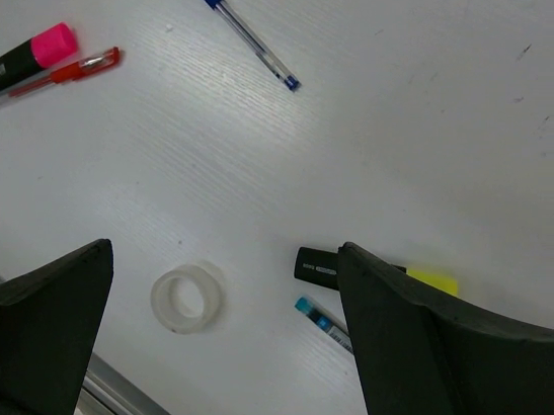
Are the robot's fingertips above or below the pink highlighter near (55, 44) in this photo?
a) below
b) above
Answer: a) below
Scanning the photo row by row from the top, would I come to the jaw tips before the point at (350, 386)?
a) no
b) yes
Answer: b) yes
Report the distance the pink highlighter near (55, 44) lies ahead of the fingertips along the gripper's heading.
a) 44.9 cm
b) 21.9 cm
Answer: b) 21.9 cm
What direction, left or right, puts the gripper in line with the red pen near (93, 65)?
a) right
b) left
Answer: b) left
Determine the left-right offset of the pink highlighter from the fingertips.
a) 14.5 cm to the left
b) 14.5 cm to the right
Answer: a) 14.5 cm to the left
